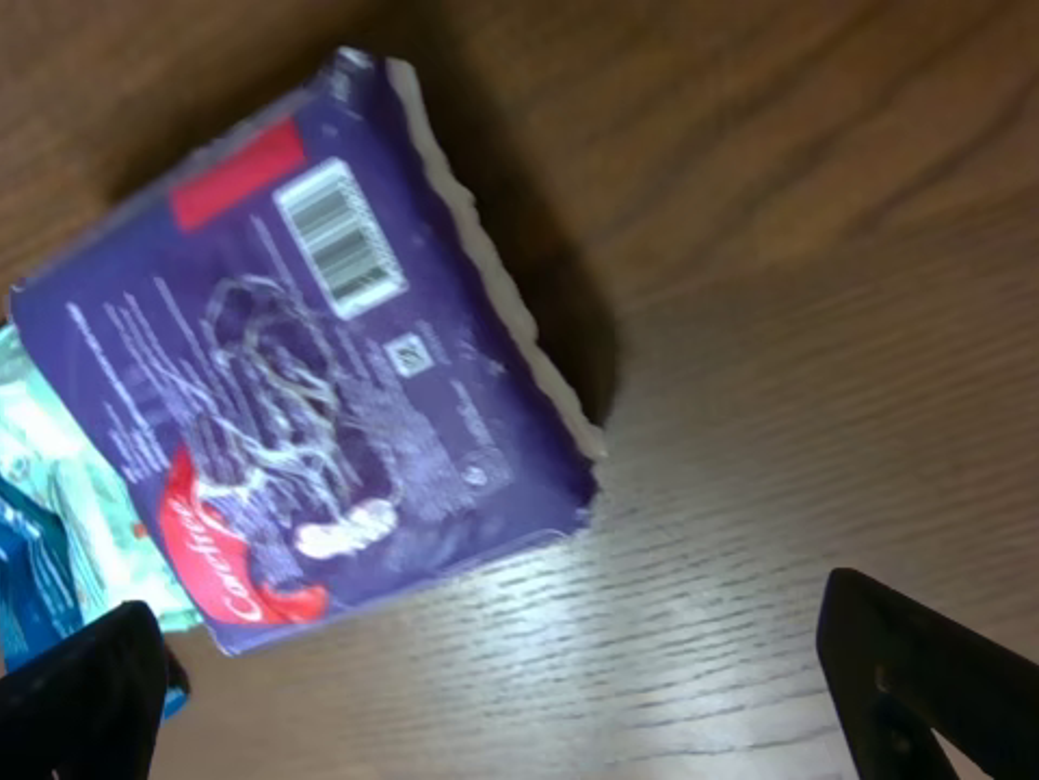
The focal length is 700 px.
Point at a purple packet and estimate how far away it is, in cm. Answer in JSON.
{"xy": [304, 371], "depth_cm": 17.3}
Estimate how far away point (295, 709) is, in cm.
28.5
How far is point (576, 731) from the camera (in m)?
0.261
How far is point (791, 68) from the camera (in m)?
0.181
